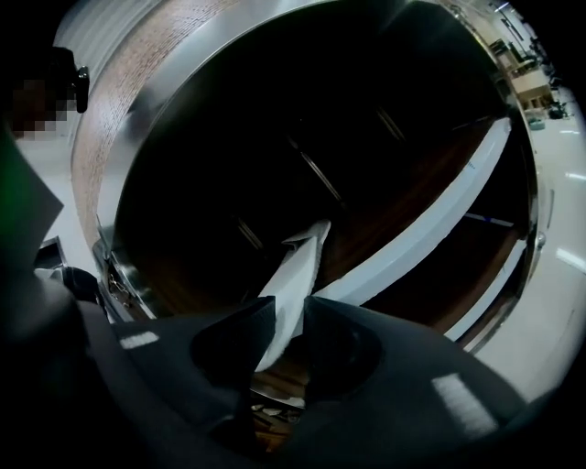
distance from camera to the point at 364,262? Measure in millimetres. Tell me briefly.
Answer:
133 millimeters from the camera.
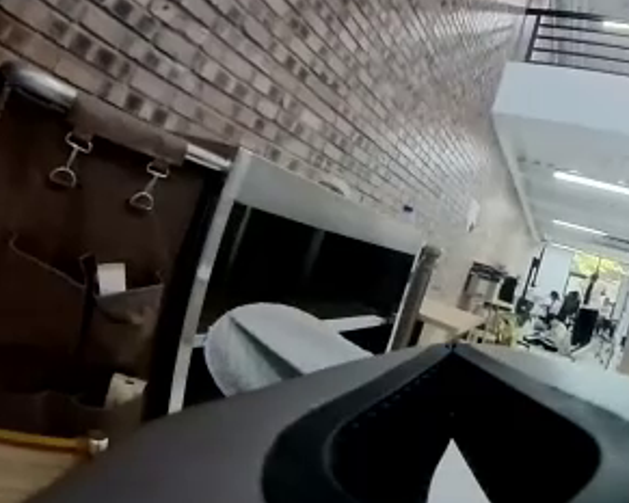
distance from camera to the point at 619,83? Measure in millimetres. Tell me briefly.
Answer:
1697 millimeters from the camera.
